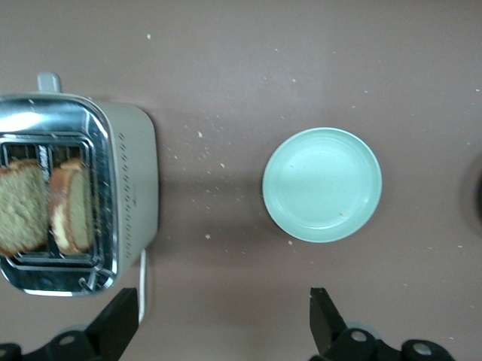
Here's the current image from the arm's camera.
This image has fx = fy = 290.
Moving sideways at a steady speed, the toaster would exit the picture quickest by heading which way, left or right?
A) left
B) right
A)
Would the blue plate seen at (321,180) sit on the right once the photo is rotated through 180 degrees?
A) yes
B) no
B)
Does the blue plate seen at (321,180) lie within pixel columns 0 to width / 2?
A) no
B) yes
A)
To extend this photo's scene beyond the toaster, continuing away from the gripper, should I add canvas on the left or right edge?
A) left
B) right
A)
